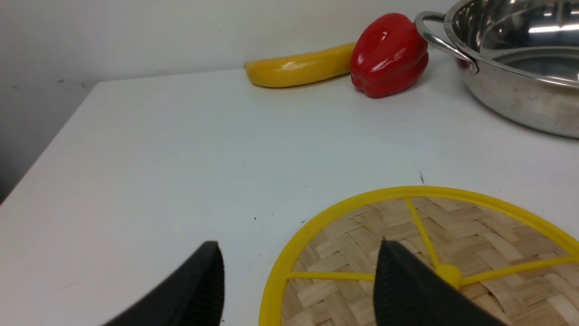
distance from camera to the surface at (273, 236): 12.0 in
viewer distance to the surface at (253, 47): 20.5 in
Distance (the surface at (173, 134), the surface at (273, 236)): 7.4 in
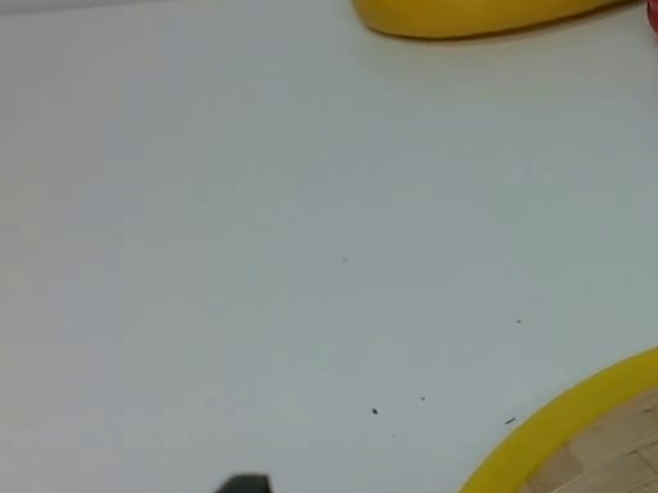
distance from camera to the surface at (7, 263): 16.0 in
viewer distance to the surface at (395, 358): 13.2 in
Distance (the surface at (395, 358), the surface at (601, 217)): 3.5 in
